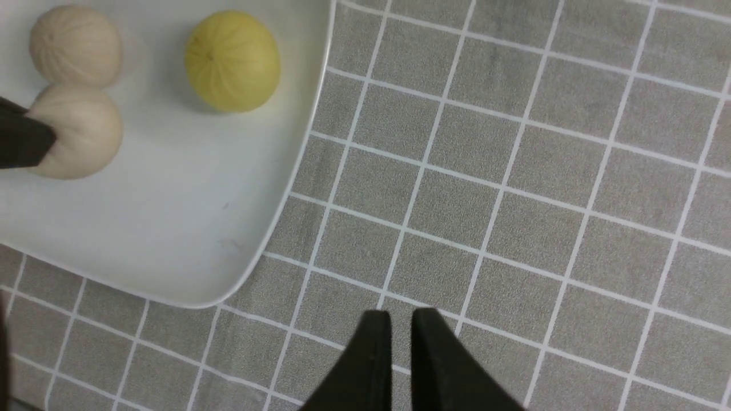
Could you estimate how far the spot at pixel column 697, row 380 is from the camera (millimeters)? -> That's 290 mm.
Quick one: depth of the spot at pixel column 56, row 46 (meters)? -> I'd estimate 0.292 m.
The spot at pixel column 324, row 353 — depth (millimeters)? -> Approximately 326 mm.
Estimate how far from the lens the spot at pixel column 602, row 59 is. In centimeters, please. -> It's 30.5 cm away.
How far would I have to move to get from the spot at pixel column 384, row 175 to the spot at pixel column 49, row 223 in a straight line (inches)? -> Around 8.9 in.
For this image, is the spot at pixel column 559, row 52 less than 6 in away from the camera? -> no
